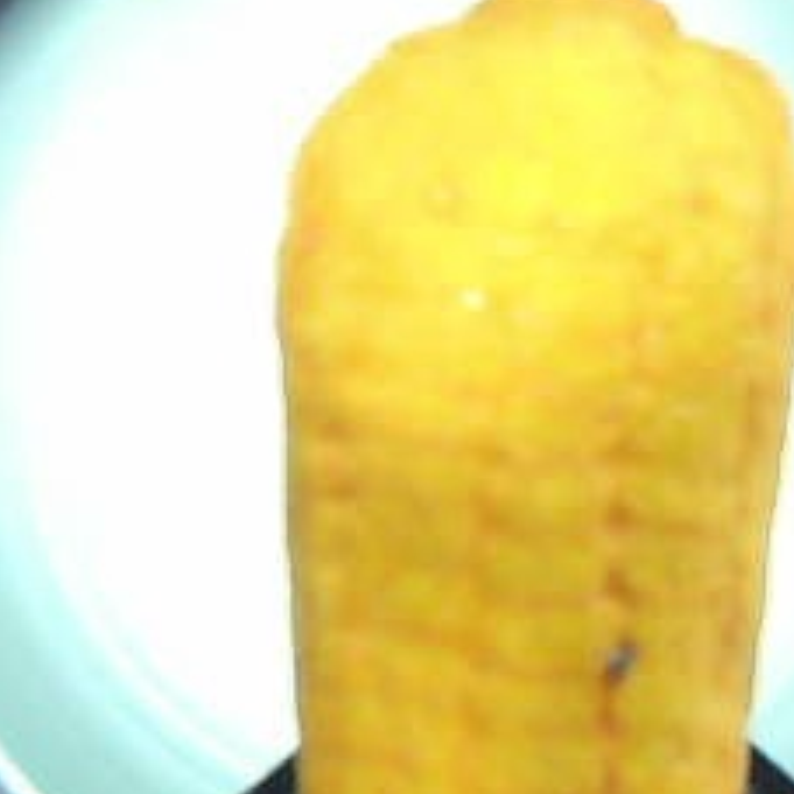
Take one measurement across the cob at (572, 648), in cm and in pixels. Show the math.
Real size ≈ 2.9 cm
Edges: (295, 648), (757, 648)
Size in the image = 757 - 295 = 462 px
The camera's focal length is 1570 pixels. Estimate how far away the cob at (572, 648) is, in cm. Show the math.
Distance from the camera = focal length · real size / size in the image = 1570 · 2.9 / 462 = 9.9 cm
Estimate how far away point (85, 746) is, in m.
0.290
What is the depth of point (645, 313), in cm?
9.0
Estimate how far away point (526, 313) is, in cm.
8.9
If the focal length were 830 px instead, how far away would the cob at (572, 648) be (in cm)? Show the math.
Distance from the camera = focal length · real size / size in the image = 830 · 2.9 / 462 = 5.2 cm
